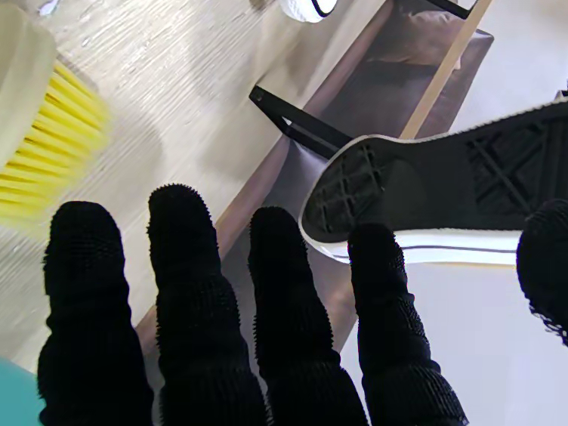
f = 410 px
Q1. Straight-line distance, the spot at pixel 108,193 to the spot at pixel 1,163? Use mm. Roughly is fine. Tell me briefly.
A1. roughly 138mm

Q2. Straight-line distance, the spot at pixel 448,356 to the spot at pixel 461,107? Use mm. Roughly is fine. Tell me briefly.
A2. roughly 391mm

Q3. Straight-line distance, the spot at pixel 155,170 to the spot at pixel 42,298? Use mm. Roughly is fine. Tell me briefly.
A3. roughly 122mm

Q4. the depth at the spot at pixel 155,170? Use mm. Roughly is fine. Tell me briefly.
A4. That's 335mm.

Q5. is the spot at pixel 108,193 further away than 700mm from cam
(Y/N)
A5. N

